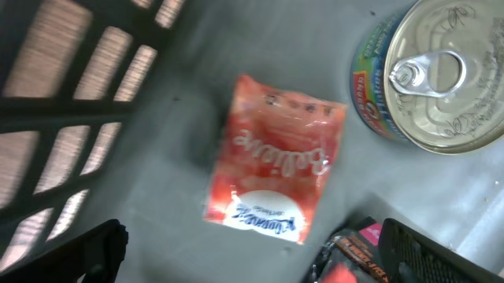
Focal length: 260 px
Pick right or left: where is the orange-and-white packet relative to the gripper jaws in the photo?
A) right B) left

A

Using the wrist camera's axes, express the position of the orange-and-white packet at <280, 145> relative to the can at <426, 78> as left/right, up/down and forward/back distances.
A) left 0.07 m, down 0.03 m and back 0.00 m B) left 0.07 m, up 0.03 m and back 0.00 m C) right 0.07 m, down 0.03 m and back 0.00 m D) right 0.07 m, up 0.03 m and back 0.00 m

A

